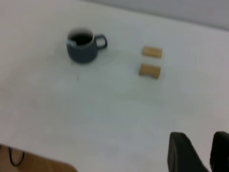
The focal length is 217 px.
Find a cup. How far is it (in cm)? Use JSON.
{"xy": [82, 50], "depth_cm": 62.2}
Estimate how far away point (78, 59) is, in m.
0.662
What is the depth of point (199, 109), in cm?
62.1
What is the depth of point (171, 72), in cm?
68.2
